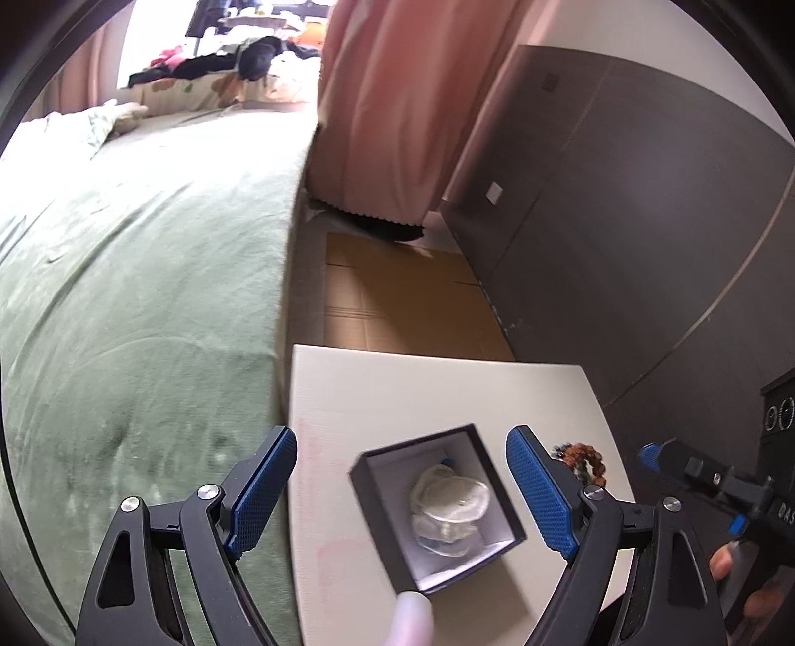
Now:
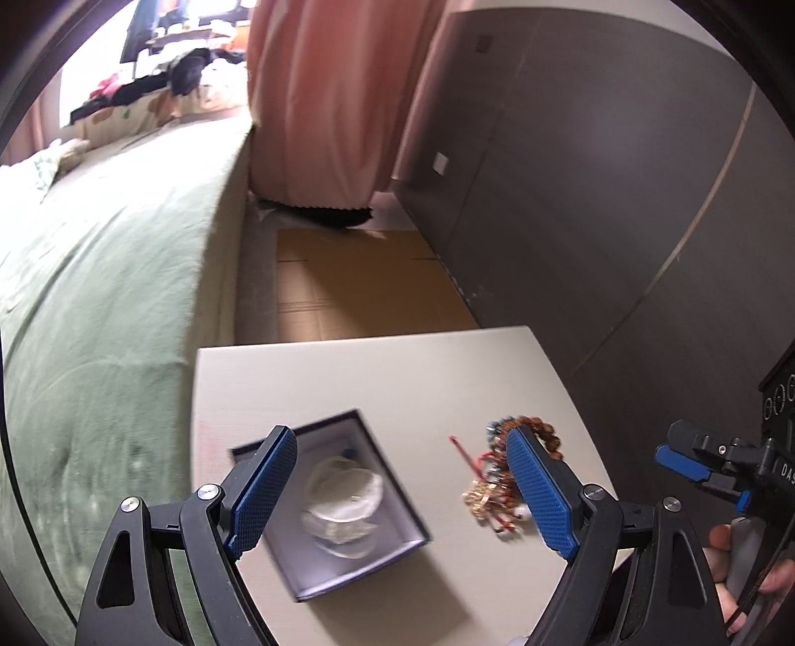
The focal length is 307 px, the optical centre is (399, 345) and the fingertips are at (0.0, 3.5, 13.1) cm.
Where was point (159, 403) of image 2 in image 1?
[249, 394]
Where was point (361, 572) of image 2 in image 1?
[464, 569]
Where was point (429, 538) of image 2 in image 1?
[521, 539]
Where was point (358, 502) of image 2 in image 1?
[466, 506]
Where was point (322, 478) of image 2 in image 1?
[427, 484]
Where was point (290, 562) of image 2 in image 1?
[410, 558]
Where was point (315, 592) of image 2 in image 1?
[430, 587]
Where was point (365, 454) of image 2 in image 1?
[469, 464]
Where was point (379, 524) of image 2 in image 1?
[478, 527]
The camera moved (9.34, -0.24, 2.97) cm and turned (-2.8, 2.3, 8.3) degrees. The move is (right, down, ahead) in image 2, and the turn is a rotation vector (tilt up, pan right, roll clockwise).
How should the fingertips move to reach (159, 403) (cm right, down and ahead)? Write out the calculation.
Match in image 1: (249, 394)
Lens distortion: too large to triangulate
Depth ~ 23.4 cm
Right of the camera ~ -24.1 cm
Down from the camera ~ 5.8 cm
Offset = (right, down, depth) - fingertips = (-24.1, 5.8, 23.4) - (0.0, 3.5, 13.1) = (-24.1, 2.3, 10.3) cm
If I closed now, would that point be between the fingertips? no
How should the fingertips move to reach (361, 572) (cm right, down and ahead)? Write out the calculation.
Match in image 1: (464, 569)
Lens distortion: too large to triangulate
Depth ~ 16.3 cm
Right of the camera ~ -2.5 cm
Down from the camera ~ 15.2 cm
Offset = (right, down, depth) - fingertips = (-2.5, 15.2, 16.3) - (0.0, 3.5, 13.1) = (-2.5, 11.7, 3.2) cm
If I closed now, would that point be between the fingertips? no
